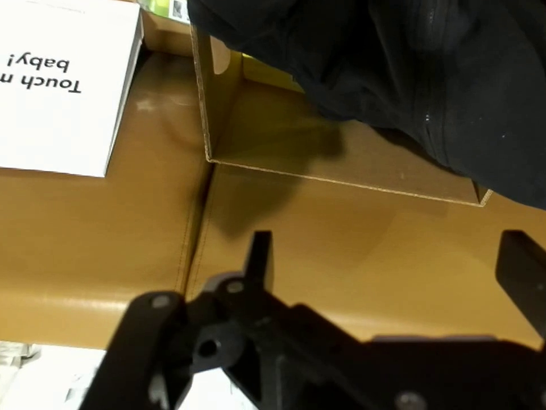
between point (121,325) and point (21,52) which is further from camera
point (21,52)
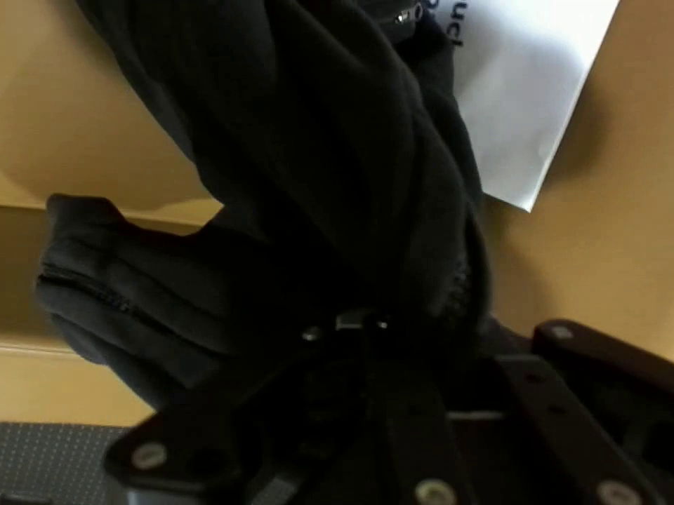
between point (12,393) and point (656,485) which is further from camera
point (12,393)
